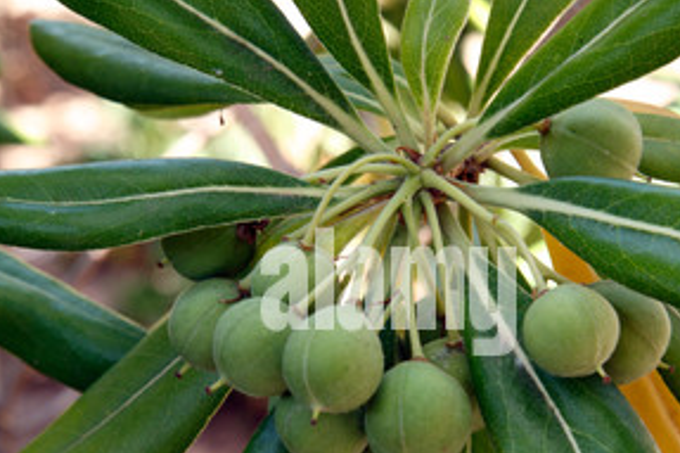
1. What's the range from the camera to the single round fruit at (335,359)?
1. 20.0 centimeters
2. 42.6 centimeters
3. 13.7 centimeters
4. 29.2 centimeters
1
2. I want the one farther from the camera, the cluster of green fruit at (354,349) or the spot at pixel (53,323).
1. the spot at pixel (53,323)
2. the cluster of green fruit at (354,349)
1
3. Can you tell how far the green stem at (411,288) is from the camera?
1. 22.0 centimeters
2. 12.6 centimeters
1
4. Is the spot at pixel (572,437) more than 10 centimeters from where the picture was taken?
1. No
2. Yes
2
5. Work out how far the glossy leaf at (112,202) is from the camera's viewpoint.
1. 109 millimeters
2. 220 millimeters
2
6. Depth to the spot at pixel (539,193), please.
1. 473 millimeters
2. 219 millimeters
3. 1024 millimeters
2
